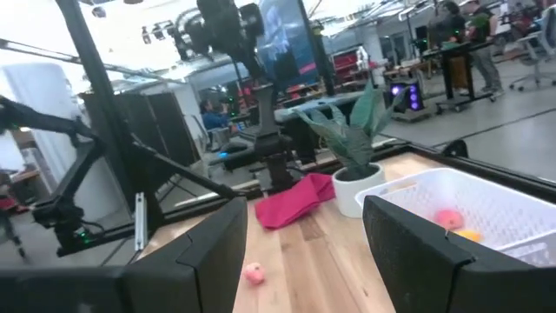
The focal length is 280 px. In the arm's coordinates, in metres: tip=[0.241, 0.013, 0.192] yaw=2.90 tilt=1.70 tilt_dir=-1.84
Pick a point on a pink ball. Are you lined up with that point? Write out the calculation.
Pink ball: at (448, 218)
Where the gripper would land if lowered straight down: below the picture
Offset right in the picture ≈ 0.201 m
Offset up in the picture ≈ 0.278 m
Picture right, in the arm's axes = (cos(yaw), sin(yaw)) = (cos(2.90), sin(2.90)) = (-0.971, 0.239)
Picture up, in the arm's axes = (-sin(yaw), cos(yaw)) = (-0.239, -0.971)
Move = offset right × picture right + offset up × picture up = 0.201 × (-0.971, 0.239) + 0.278 × (-0.239, -0.971) = (-0.262, -0.222) m
Goal = tip + move = (0.241, 0.013) + (-0.262, -0.222) = (-0.021, -0.209) m
Length of the move = √((-0.262)² + (-0.222)²) = 0.343 m
Lined up (within 0.02 m)? 0.343 ≥ 0.02, so no
